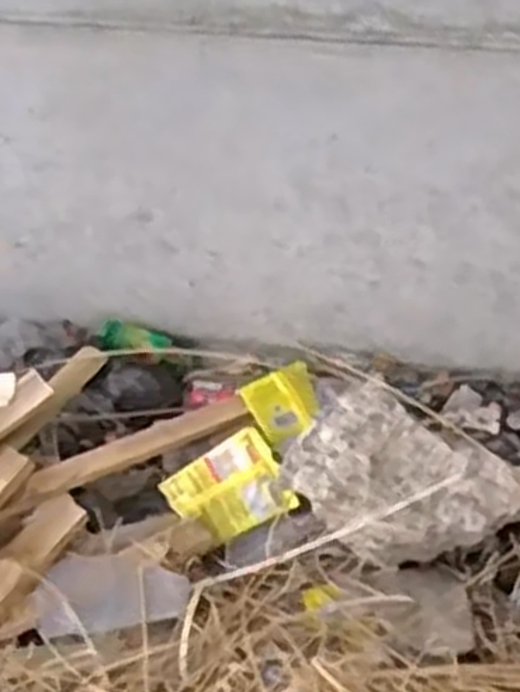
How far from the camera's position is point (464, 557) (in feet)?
3.691

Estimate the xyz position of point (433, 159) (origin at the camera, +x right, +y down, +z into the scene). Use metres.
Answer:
(0.169, -0.182, 1.101)

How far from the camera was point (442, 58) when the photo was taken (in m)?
1.026

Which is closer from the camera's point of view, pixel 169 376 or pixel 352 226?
pixel 352 226

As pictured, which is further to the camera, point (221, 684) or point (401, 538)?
point (401, 538)

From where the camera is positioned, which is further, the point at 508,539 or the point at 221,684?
the point at 508,539

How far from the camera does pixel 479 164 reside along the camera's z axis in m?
1.098

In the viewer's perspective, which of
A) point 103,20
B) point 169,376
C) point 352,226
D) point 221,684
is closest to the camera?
point 221,684

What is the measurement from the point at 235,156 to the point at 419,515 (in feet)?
1.301

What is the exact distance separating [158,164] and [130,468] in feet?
1.056

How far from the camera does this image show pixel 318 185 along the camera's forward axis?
3.725 feet

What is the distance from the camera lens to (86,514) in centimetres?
110.6

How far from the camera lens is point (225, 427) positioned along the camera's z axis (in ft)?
3.960

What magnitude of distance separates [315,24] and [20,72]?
0.306 m

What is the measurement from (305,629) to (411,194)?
0.447m

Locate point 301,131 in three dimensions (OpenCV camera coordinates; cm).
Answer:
(4.0, -20.8, 108.4)

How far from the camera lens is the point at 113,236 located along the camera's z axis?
4.013ft

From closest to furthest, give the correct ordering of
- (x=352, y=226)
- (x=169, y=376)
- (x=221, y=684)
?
(x=221, y=684), (x=352, y=226), (x=169, y=376)

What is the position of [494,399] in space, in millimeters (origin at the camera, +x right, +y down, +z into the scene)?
(256, 59, 1233)

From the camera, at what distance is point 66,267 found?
49.66 inches

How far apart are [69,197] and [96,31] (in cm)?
20.3

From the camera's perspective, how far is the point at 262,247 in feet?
3.919

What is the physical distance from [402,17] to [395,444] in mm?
409
